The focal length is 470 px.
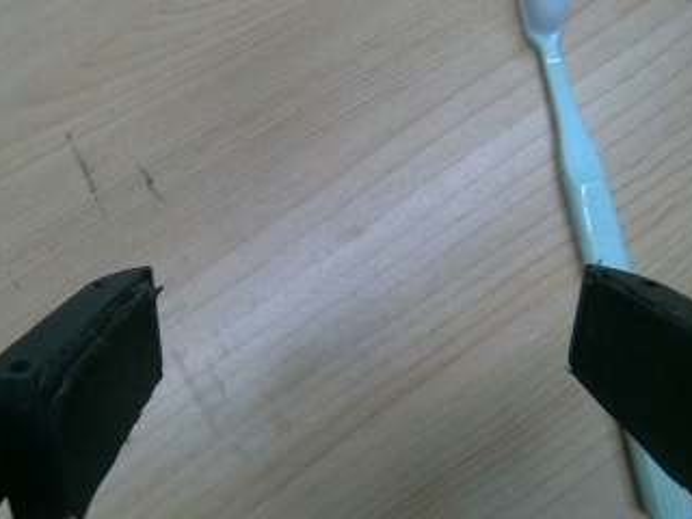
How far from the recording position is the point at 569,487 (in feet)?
0.474

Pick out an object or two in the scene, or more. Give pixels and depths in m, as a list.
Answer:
- toothbrush (582, 184): 0.160 m

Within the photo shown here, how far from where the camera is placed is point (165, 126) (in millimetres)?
180

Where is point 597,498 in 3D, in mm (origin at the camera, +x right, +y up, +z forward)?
(74, -71, 143)

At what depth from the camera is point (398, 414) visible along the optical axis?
15.2 cm

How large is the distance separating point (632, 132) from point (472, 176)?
5.6 cm

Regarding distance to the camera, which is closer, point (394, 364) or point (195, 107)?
point (394, 364)

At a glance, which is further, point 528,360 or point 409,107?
point 409,107

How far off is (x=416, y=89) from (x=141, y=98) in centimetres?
10.8

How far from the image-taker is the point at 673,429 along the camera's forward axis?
3.00 inches

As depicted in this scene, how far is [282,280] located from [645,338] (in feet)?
0.362

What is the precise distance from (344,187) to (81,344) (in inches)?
4.63

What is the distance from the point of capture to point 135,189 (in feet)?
0.574

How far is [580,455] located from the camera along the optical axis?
146 mm

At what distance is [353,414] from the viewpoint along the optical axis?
153 mm

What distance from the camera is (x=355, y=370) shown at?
15.6cm

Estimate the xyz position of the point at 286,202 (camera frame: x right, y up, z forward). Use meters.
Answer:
(-0.022, 0.021, 0.170)

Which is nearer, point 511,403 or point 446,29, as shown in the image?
point 511,403
